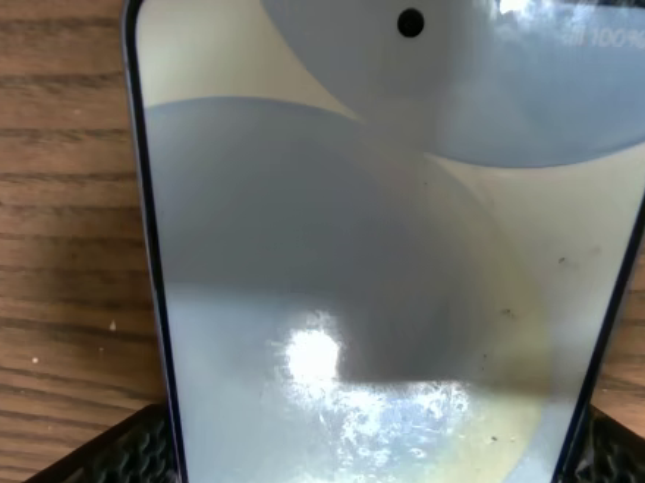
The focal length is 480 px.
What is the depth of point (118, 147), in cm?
7.7
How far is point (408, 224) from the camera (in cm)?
7.2
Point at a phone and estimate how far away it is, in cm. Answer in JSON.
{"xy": [403, 148], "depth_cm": 6.8}
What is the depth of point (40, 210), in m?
0.082
